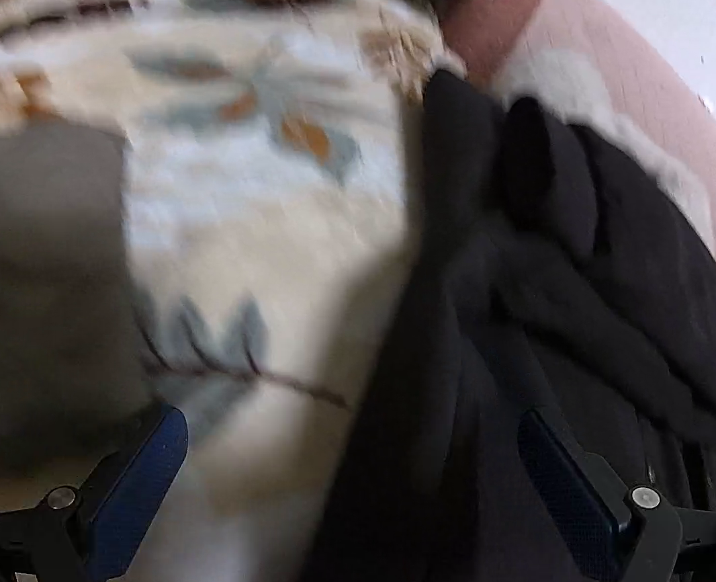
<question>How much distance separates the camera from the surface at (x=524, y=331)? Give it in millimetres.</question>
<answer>192 mm.</answer>
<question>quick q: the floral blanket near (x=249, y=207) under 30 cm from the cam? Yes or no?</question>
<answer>Yes.</answer>
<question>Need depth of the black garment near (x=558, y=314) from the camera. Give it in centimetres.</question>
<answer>18.7 cm.</answer>
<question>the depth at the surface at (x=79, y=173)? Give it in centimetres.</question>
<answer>11.8 cm.</answer>
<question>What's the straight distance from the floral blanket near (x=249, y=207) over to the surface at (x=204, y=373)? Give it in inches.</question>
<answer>3.1 in.</answer>
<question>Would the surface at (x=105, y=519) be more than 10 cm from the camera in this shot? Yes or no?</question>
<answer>No.</answer>
